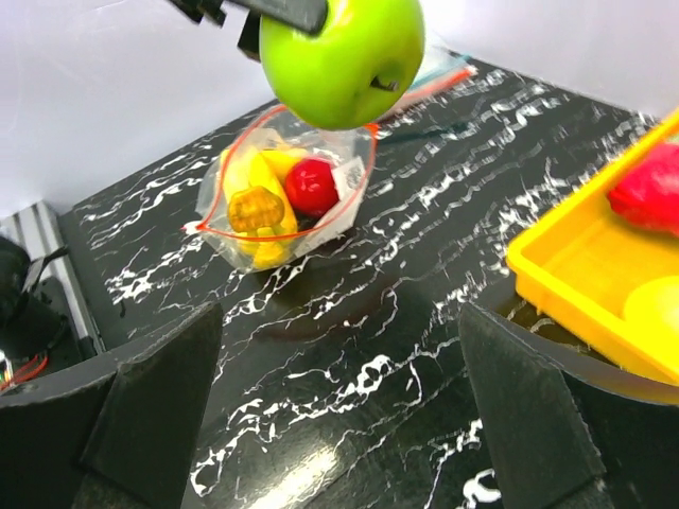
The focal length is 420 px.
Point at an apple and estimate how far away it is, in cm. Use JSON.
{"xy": [324, 74], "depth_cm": 18.0}
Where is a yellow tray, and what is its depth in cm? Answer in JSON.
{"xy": [580, 259], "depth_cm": 42.9}
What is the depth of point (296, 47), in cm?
17.8
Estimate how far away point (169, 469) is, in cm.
10.4
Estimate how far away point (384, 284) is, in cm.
45.5
